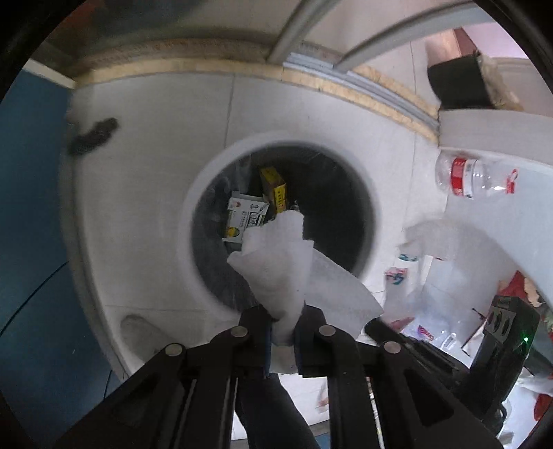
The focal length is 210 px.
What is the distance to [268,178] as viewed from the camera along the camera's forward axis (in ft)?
1.073

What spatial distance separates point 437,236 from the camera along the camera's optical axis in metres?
0.735

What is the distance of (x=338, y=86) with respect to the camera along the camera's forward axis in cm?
44.8

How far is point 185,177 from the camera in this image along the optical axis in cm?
43.0

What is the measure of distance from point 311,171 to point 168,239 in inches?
14.35

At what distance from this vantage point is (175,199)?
0.437 metres

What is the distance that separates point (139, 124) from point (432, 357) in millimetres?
636

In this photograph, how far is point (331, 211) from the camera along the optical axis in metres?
0.333

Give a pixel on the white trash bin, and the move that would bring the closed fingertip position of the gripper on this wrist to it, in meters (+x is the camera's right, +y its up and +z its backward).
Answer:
[207, 180], offset (-0.075, 0.092, -0.080)

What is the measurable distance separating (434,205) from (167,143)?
95.6 cm

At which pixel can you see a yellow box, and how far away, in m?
(275, 188), 0.317 m

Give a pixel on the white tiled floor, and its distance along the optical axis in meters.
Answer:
(380, 149), 0.546 meters

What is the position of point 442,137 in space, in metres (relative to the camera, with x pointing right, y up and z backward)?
(0.638, 0.378, -0.572)

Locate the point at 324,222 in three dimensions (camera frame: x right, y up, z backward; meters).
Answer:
(0.078, 0.020, -0.354)

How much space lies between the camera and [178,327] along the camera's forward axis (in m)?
0.536

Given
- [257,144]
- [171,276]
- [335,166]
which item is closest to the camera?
[257,144]

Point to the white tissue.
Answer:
(287, 273)

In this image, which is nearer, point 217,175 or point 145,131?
point 217,175

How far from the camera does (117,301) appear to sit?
45.0 centimetres

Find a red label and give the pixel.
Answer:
(458, 177)

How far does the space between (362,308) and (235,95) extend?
0.483 meters

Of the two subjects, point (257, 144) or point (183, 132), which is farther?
point (183, 132)
